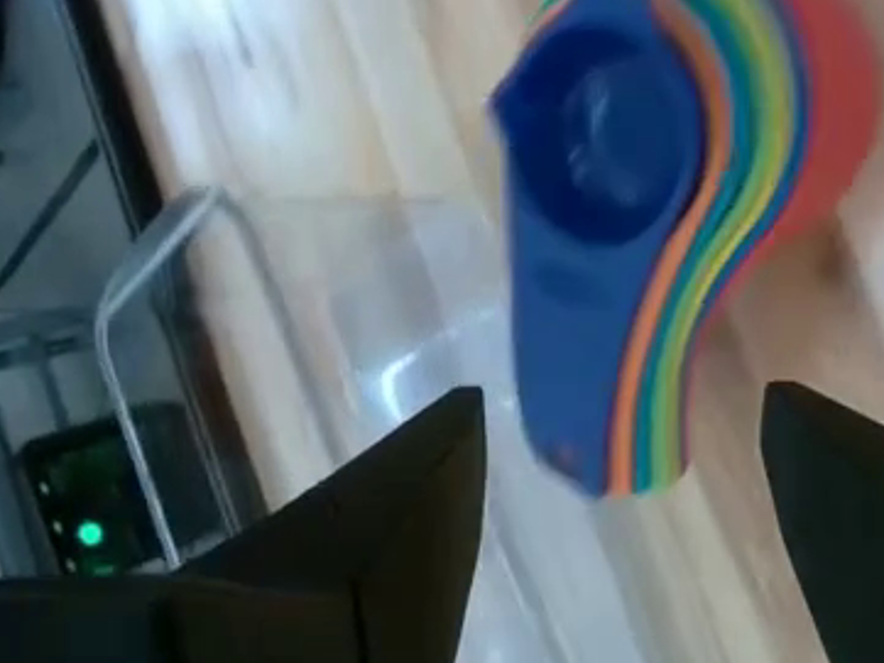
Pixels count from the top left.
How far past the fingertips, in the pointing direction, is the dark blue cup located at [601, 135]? 88 mm
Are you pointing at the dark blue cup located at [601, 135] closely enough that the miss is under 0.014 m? no
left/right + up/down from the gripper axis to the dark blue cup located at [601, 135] 2 mm right, 25 mm up
